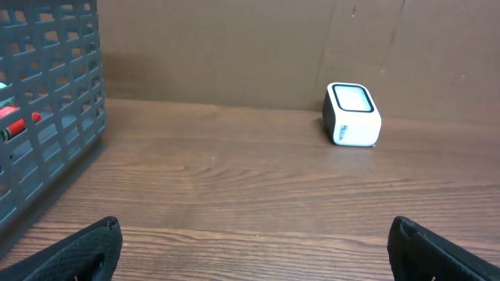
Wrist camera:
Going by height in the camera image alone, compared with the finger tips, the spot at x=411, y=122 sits higher.
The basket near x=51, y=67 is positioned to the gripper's left.
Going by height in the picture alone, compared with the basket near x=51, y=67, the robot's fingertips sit lower.
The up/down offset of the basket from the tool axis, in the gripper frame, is 2 centimeters up.
